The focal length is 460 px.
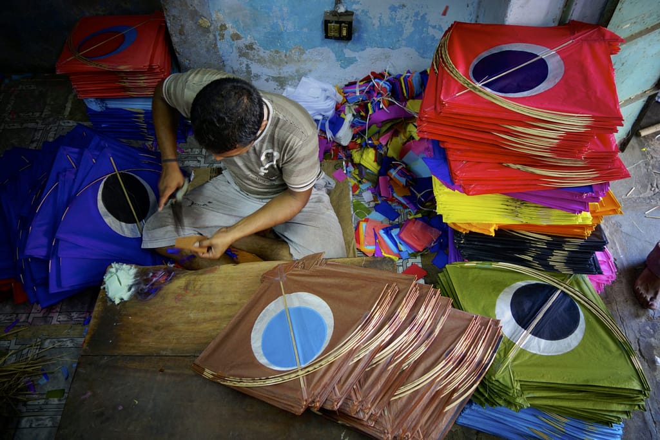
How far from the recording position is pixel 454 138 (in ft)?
7.26

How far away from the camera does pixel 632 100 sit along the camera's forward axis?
297cm

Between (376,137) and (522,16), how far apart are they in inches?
46.8

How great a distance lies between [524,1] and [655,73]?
1.10m

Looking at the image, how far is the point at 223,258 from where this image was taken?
8.83 feet

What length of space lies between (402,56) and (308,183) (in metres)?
1.54

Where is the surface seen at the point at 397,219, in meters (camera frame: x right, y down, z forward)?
(0.46, 0.00, 3.15)

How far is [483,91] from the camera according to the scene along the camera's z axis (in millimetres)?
2082

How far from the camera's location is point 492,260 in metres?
2.63

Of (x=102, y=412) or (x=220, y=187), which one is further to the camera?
(x=220, y=187)

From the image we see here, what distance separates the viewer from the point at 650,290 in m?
2.73

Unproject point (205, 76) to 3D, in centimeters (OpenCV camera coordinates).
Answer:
(-60, -70, 224)

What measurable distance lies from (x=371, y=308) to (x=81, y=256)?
161 centimetres

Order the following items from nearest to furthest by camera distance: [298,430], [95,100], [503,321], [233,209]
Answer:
[298,430]
[503,321]
[233,209]
[95,100]

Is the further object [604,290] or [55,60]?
[55,60]

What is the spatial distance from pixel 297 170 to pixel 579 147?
126cm

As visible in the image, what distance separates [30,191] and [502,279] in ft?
8.45

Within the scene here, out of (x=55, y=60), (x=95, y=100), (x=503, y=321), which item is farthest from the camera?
(x=55, y=60)

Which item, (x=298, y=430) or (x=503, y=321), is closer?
(x=298, y=430)

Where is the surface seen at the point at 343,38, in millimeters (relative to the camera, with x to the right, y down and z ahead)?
(89, -1226, 3129)

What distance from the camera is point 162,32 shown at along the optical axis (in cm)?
308

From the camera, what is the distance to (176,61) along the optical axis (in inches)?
129

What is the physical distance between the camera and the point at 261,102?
6.14ft
